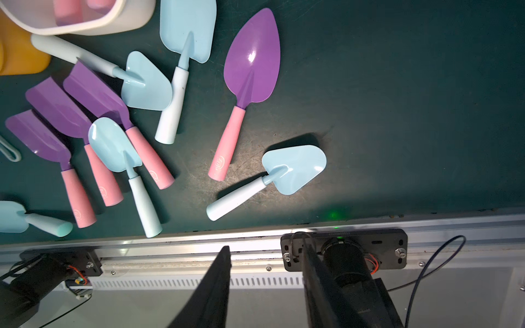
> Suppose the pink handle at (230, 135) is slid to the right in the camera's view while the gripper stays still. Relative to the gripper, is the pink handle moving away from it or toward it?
Toward it
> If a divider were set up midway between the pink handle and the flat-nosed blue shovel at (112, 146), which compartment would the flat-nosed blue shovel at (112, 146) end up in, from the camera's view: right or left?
Left
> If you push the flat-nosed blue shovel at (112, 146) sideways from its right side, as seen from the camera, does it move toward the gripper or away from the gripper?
Away from the gripper
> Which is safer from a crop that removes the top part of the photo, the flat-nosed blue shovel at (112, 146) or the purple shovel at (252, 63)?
The flat-nosed blue shovel
